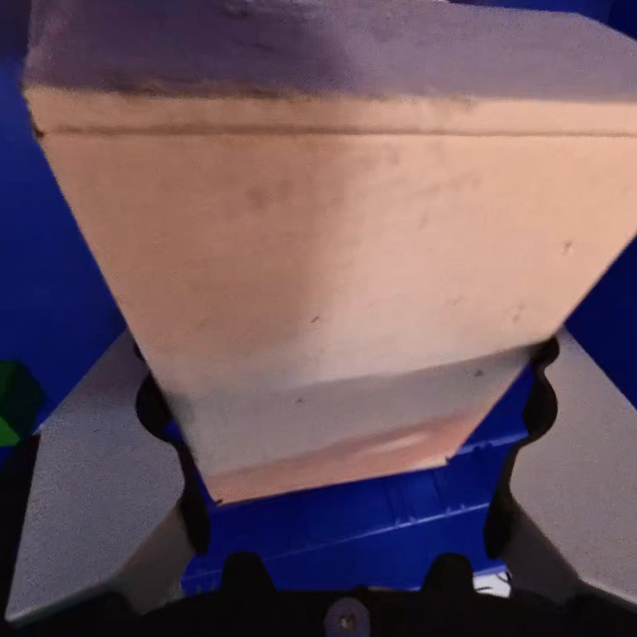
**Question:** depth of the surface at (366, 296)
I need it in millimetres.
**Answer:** About 84 millimetres.

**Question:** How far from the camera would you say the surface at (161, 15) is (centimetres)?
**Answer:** About 6.5 centimetres.

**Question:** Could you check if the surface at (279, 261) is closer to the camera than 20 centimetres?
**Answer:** Yep.

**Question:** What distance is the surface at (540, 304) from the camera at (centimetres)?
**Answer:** About 9.4 centimetres.

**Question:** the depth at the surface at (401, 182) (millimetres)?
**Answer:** About 65 millimetres.

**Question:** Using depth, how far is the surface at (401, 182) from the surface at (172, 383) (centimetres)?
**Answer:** About 6.7 centimetres.

